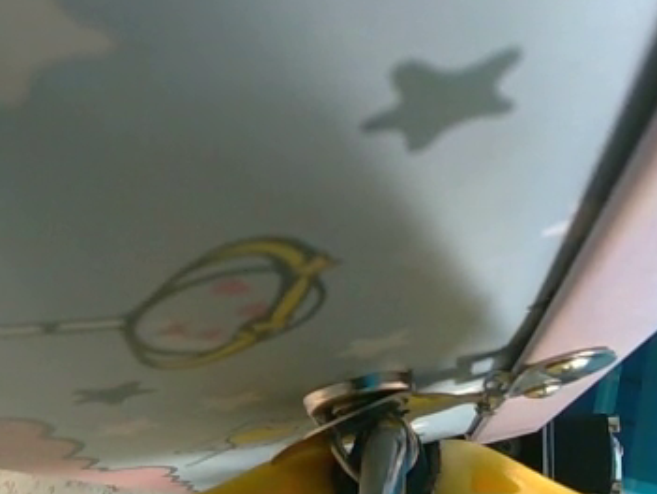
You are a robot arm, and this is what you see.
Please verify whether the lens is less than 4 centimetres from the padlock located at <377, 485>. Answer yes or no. No.
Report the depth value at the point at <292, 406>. 9.0 centimetres.
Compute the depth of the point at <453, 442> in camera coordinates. 9.0 centimetres.
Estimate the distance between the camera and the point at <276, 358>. 7.4 centimetres.
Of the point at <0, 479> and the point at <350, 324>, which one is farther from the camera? The point at <0, 479>.
